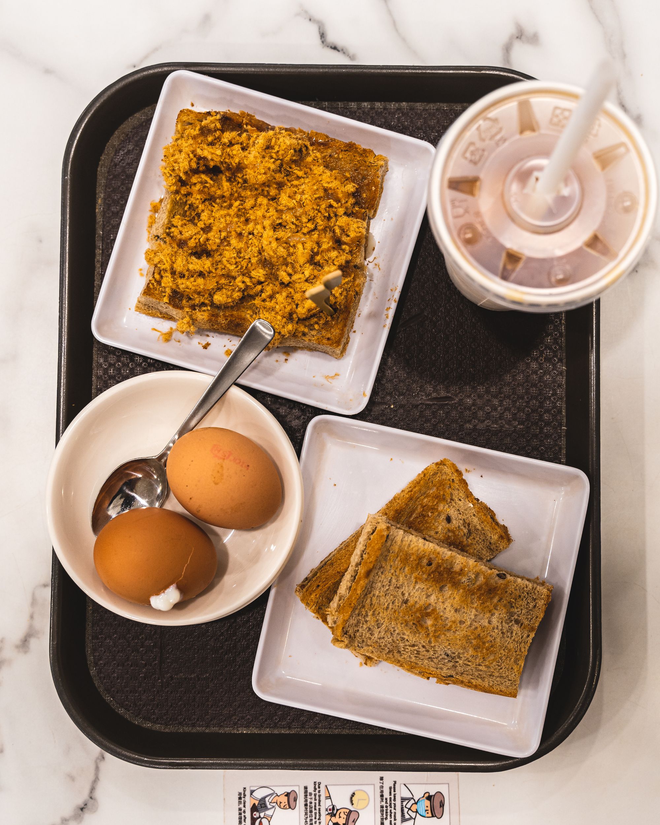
Q1. Tell me the width of the white ceramic bowl @ (148, 433) in the real world. I need it in m. Just the number.
A1. 0.124

Q2. What would you say the width of the toasted bread slice @ (261, 230) is in m? Just the number.
A2. 0.117

Q3. Not the length, the width: how wide is the black plastic tray @ (293, 420) in m? Just the number.
A3. 0.278

Q4. Hey, how wide's the iced drink in cup @ (512, 213) in m? Just the number.
A4. 0.093

Q5. width of the square white plate @ (272, 364) in m? Just the number.
A5. 0.147

Q6. How long is the stainless steel spoon @ (152, 468) please in m? Just the number.
A6. 0.135

